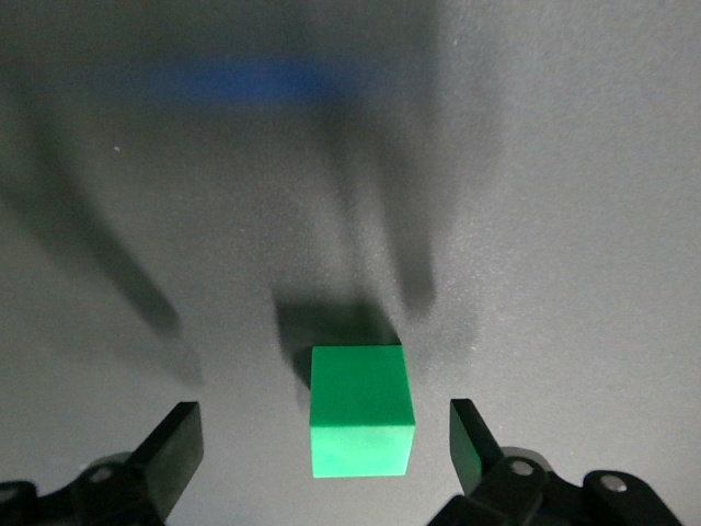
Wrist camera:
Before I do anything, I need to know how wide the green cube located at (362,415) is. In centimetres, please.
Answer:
approximately 3.4 cm
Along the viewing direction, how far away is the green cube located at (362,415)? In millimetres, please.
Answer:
approximately 140 mm
